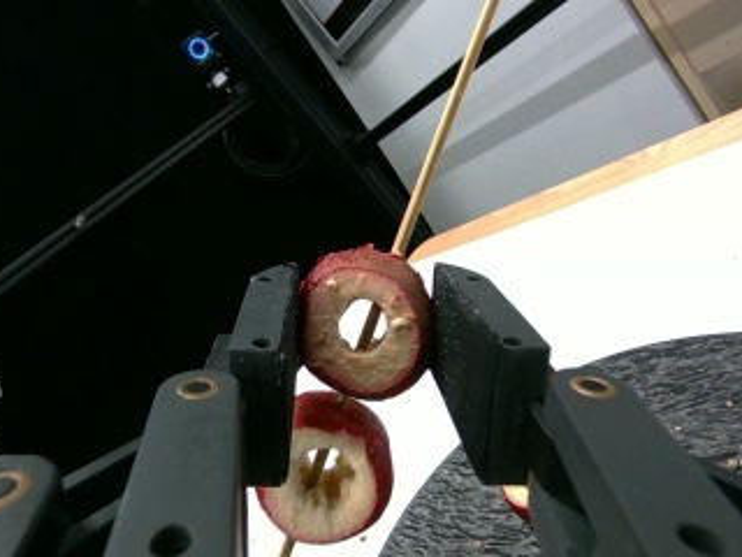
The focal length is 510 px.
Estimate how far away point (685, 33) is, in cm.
119.5
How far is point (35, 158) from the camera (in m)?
1.17
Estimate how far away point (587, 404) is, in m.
0.07
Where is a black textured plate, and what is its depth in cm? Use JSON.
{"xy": [726, 388], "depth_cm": 16.7}
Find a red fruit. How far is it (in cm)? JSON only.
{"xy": [362, 272], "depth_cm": 9.4}
